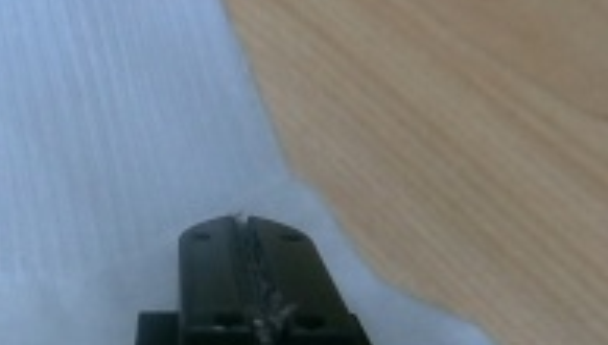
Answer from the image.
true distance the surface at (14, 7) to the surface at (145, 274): 2.5 inches
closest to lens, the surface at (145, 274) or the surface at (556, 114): the surface at (145, 274)
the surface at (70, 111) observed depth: 5.2 inches
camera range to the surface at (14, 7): 5.4 inches
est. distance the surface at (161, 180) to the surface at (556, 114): 3.4 inches
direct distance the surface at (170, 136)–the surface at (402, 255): 2.0 inches
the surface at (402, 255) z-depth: 5.4 inches
